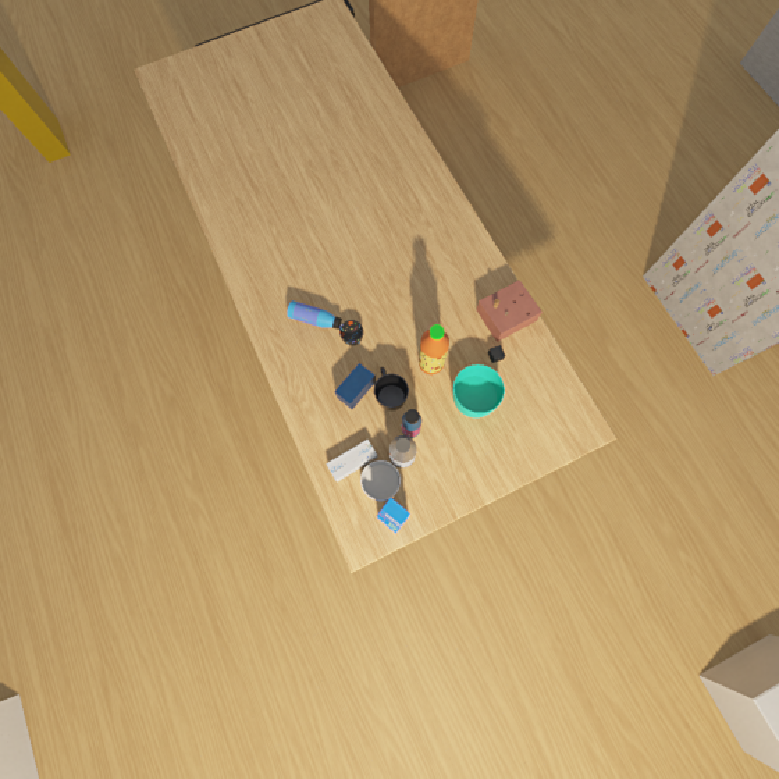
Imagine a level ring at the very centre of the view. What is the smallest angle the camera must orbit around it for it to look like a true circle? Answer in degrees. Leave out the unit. 17
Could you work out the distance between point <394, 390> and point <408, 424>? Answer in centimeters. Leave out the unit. 14.9
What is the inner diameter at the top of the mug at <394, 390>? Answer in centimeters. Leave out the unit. 7.5
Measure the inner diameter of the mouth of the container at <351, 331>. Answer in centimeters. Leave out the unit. 5.5
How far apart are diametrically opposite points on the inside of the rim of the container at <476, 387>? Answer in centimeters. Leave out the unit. 11.0
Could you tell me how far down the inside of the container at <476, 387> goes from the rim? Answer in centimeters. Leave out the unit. 5.9
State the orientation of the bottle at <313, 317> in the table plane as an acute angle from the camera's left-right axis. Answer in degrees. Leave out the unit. 18
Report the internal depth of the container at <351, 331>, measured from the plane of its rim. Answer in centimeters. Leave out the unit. 2.1
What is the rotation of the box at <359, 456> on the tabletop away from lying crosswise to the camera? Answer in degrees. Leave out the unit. 31
